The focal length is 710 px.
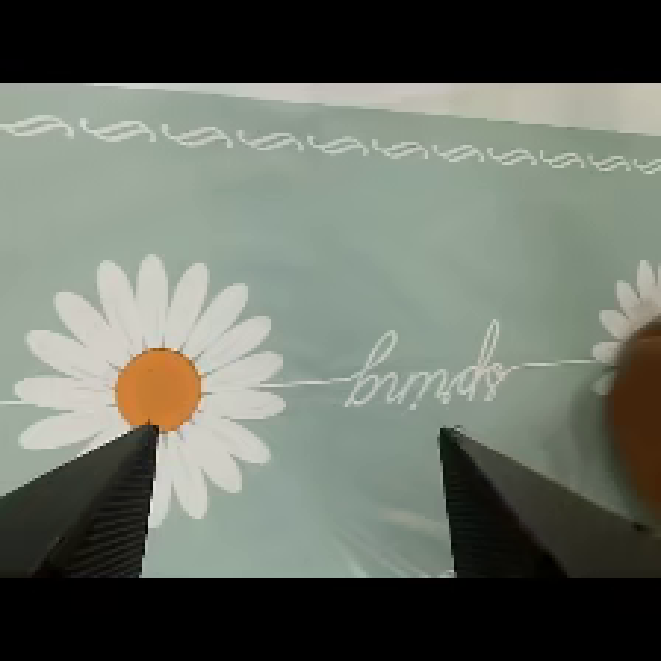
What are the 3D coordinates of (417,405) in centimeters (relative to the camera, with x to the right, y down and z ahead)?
(5.7, 3.3, 36.9)

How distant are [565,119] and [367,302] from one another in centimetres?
16.2

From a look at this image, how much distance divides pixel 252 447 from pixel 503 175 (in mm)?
198

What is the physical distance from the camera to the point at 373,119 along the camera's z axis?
1.150 feet

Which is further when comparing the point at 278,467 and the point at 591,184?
the point at 591,184

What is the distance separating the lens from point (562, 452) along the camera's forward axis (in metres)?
0.41

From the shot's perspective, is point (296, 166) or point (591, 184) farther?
point (591, 184)

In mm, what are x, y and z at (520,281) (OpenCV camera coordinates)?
(118, -33, 392)

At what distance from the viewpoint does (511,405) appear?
393 mm

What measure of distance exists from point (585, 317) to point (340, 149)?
179 millimetres

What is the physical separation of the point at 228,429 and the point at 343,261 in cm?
9.9

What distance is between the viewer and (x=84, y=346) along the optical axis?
30.0 centimetres

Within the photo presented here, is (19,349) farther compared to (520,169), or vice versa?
(520,169)

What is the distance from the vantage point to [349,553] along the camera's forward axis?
14.00 inches

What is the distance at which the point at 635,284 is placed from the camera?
426 mm

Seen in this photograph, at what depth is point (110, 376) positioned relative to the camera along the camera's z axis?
30.5 centimetres

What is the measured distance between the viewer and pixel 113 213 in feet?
0.99

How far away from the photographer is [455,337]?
37.6cm

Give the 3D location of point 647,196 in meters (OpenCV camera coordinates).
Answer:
(0.204, -0.088, 0.426)

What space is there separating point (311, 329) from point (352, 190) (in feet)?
0.23

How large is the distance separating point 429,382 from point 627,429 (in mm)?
127
